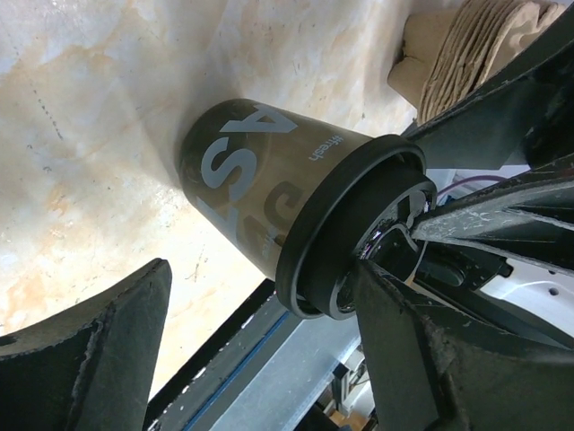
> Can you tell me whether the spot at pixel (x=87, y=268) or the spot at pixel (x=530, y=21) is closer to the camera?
the spot at pixel (x=87, y=268)
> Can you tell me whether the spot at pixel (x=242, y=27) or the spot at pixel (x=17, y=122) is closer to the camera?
the spot at pixel (x=17, y=122)
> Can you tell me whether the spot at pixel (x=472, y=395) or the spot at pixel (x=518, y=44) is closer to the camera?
the spot at pixel (x=472, y=395)
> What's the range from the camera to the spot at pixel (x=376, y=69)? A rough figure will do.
32 centimeters
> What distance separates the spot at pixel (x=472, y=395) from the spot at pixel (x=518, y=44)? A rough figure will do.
33 centimeters
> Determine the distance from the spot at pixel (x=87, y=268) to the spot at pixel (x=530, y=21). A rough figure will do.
35 centimeters
